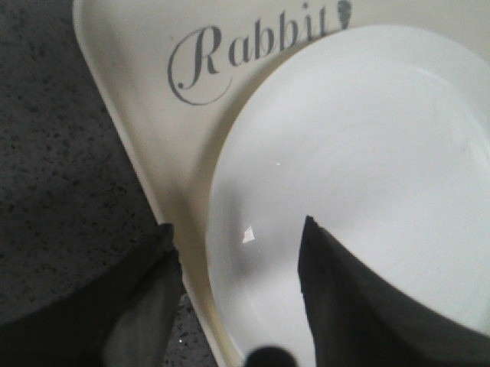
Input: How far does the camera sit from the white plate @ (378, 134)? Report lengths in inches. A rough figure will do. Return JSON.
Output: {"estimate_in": 7}
